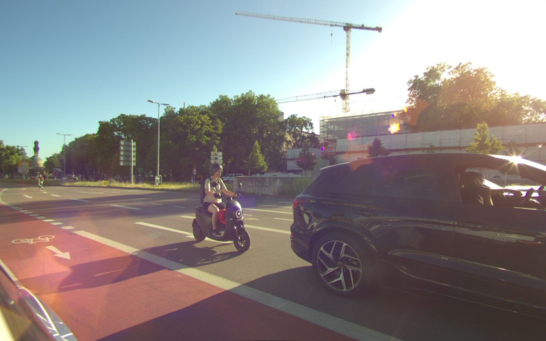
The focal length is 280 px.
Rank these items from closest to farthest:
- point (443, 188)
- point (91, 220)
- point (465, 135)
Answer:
point (443, 188)
point (91, 220)
point (465, 135)

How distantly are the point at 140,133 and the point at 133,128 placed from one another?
2.63m

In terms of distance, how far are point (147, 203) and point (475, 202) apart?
569 inches

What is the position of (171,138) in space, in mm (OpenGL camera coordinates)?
(-21148, 6582, -61315)

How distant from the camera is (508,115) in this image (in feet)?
165

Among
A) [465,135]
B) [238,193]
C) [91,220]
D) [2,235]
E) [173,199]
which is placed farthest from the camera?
[465,135]

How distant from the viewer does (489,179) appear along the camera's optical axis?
337cm

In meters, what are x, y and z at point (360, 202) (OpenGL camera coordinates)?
(1.01, -0.36, -3.14)

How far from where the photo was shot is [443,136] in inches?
1706

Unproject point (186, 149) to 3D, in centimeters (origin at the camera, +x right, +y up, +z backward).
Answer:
(-1983, 463, -6840)

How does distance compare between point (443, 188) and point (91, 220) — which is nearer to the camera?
point (443, 188)

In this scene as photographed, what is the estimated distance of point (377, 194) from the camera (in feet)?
10.7

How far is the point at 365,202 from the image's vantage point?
3.11 m

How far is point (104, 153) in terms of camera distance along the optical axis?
7976 centimetres

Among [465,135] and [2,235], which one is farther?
[465,135]

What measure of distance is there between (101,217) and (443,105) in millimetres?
55028

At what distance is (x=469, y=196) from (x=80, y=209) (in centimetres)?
1425

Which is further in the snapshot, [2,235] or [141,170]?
[141,170]

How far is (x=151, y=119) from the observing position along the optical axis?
79699 millimetres

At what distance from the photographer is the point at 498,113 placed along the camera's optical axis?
45584 millimetres

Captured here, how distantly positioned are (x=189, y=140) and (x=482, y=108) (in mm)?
55339

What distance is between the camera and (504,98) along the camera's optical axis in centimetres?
4555

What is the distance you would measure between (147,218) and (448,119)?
5404 cm
